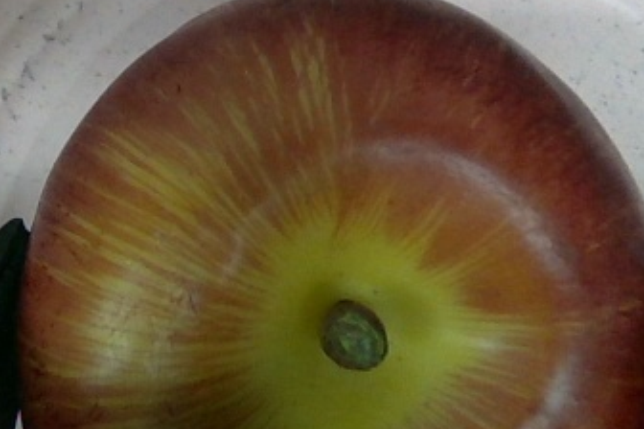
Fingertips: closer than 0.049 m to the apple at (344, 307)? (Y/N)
Y
